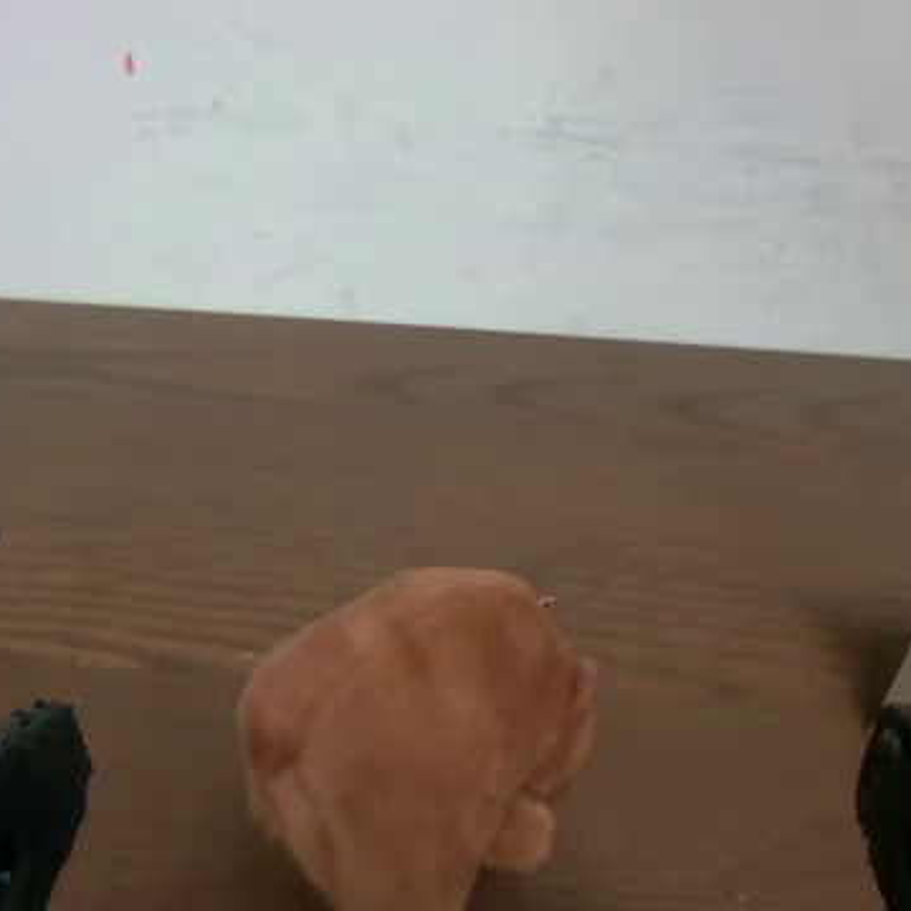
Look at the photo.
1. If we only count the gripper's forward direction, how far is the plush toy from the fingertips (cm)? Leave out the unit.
9
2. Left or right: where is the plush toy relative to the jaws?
left
